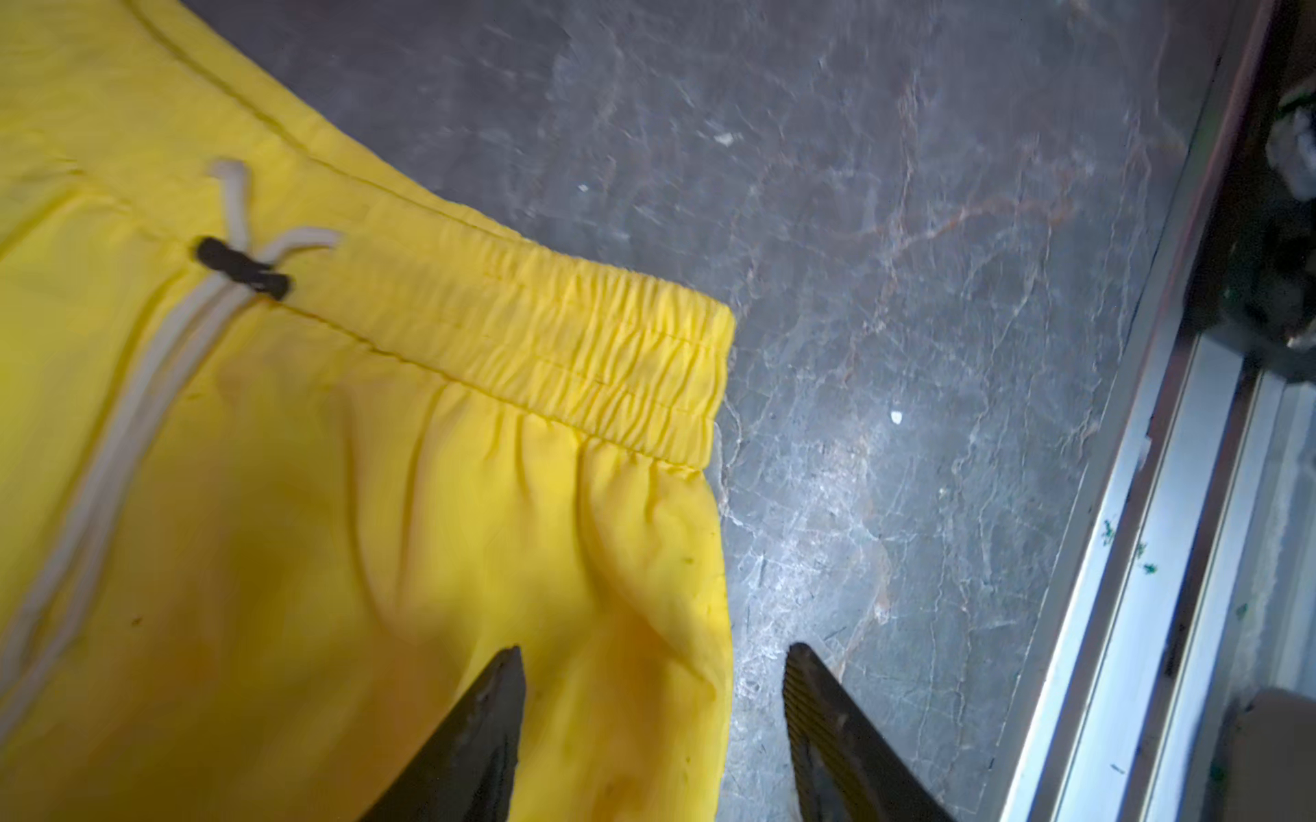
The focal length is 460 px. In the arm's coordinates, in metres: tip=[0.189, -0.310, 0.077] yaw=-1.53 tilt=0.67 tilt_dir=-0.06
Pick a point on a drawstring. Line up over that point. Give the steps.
Drawstring: pixel (203, 315)
Spot straight below the gripper: (638, 627)
Gap right in the picture ≈ -0.134 m
Gap up in the picture ≈ 0.087 m
Picture right, in the arm's axes = (cos(yaw), sin(yaw)) = (cos(-1.53), sin(-1.53)) = (0.041, -0.999)
Picture up, in the arm's axes = (-sin(yaw), cos(yaw)) = (0.999, 0.041)
Move = gap right · picture right + gap up · picture up = -0.134 · (0.041, -0.999) + 0.087 · (0.999, 0.041) = (0.081, 0.137) m
New position = tip + move = (0.189, -0.310) + (0.081, 0.137) = (0.270, -0.173) m
Length of the move = √(0.081² + 0.137²) = 0.159 m
Lined up before moving (within 0.02 m)? 0.159 ≥ 0.02, so no
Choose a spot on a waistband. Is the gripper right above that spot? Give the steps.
Waistband: pixel (591, 344)
Spot straight below the gripper: (638, 627)
Gap right in the picture ≈ -0.015 m
Gap up in the picture ≈ 0.079 m
Picture right, in the arm's axes = (cos(yaw), sin(yaw)) = (cos(-1.53), sin(-1.53)) = (0.041, -0.999)
Picture up, in the arm's axes = (-sin(yaw), cos(yaw)) = (0.999, 0.041)
Move = gap right · picture right + gap up · picture up = -0.015 · (0.041, -0.999) + 0.079 · (0.999, 0.041) = (0.078, 0.018) m
New position = tip + move = (0.189, -0.310) + (0.078, 0.018) = (0.267, -0.292) m
Length of the move = √(0.078² + 0.018²) = 0.080 m
Lined up (within 0.02 m)? 0.080 ≥ 0.02, so no
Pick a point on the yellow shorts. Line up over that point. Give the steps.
Yellow shorts: pixel (418, 489)
Spot straight below the gripper: (638, 627)
Gap right in the picture ≈ -0.064 m
Gap up in the picture ≈ 0.037 m
Picture right, in the arm's axes = (cos(yaw), sin(yaw)) = (cos(-1.53), sin(-1.53)) = (0.041, -0.999)
Picture up, in the arm's axes = (-sin(yaw), cos(yaw)) = (0.999, 0.041)
Move = gap right · picture right + gap up · picture up = -0.064 · (0.041, -0.999) + 0.037 · (0.999, 0.041) = (0.034, 0.065) m
New position = tip + move = (0.189, -0.310) + (0.034, 0.065) = (0.223, -0.245) m
Length of the move = √(0.034² + 0.065²) = 0.073 m
Lined up before moving (within 0.02 m)? 0.073 ≥ 0.02, so no
